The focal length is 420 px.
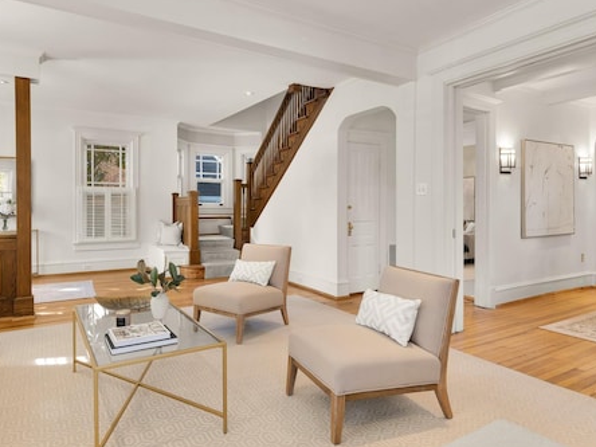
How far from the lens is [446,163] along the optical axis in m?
4.09

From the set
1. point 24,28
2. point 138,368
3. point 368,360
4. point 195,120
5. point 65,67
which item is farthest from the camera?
point 195,120

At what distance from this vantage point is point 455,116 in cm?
415

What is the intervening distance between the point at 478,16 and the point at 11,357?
471cm

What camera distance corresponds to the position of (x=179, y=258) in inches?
262

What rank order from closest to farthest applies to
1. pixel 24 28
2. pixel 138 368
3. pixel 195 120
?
1. pixel 138 368
2. pixel 24 28
3. pixel 195 120

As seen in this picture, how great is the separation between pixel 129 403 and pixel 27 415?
0.55 m

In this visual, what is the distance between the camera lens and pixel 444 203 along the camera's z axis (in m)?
4.11

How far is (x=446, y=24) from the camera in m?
3.76

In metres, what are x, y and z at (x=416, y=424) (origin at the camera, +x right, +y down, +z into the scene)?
(0.65, 1.11, 2.39)

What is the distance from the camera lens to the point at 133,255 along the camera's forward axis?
740 centimetres

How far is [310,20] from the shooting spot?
3540 millimetres

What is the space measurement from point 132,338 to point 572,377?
3047 millimetres

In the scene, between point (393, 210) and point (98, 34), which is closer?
point (98, 34)

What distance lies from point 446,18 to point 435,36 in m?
0.38

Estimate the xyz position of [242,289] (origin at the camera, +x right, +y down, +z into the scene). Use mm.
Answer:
(-529, 613, 3901)

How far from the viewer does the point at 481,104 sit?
5001 mm

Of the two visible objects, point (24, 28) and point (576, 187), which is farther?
point (576, 187)

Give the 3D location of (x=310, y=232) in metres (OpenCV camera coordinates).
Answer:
(0.17, 0.13, 5.90)

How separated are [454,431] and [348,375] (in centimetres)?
70

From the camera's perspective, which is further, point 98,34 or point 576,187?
point 576,187

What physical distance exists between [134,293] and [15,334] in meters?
1.92

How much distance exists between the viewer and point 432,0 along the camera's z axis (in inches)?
131
